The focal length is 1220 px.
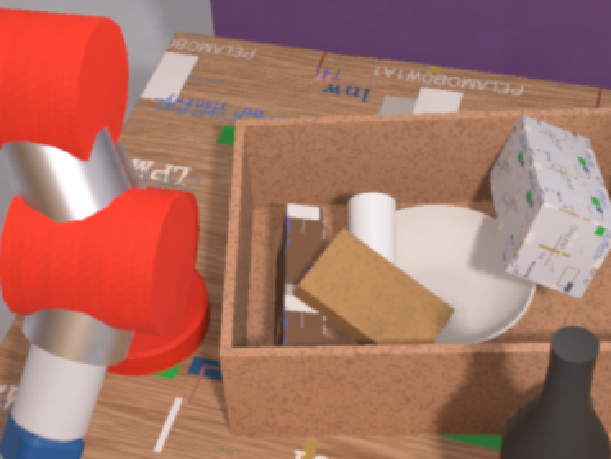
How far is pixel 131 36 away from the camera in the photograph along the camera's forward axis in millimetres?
2657

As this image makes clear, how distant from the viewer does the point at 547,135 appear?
1188 millimetres

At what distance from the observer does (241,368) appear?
3.388ft

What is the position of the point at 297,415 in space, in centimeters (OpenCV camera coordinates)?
(-0.7, 16.5, 108.2)

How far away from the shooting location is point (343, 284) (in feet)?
3.591

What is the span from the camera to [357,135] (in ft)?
4.035

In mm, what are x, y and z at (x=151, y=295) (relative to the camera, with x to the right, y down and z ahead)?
(-106, 46, 833)

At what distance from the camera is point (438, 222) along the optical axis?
4.058 feet

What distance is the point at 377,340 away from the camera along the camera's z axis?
107.6cm

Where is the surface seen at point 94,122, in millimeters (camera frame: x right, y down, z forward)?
(-148, -75, 846)

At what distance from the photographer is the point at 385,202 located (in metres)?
1.176

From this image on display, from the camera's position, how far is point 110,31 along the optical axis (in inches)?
33.69
